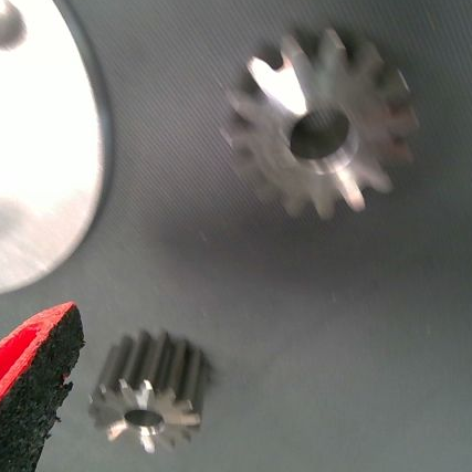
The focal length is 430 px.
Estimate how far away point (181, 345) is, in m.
0.17
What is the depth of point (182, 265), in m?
0.15
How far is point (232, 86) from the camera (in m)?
0.11
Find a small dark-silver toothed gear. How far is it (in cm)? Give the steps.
Position in the image: (148, 395)
Opposite edges: (136, 439), (169, 336)
Size in the image = √((169 - 136)² + (439 - 336)²) = 108 px
Actual size ≈ 4.1 cm
Distance = focal length × actual size / size in the image = 430 × 4.1 / 108 = 16.3 cm
